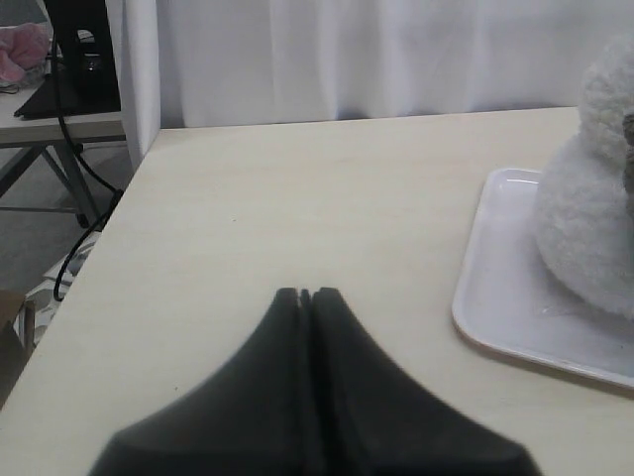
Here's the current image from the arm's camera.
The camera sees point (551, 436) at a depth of 314 mm.
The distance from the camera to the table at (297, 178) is 609 mm.
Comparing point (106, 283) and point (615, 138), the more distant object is point (106, 283).
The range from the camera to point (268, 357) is 82 mm.
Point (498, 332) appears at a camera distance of 385 mm.
